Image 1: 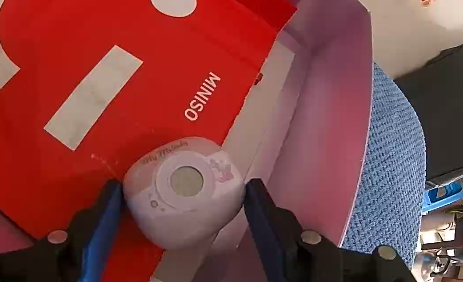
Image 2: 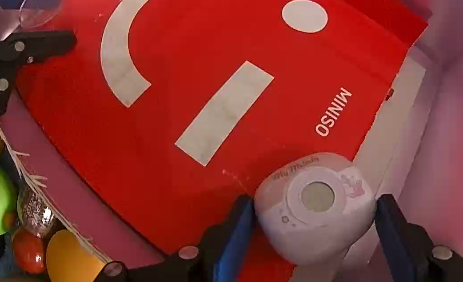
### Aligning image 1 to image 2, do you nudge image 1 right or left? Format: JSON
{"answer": "right"}

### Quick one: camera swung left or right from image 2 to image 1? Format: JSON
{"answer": "right"}

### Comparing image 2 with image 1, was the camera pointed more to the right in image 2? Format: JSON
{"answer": "no"}

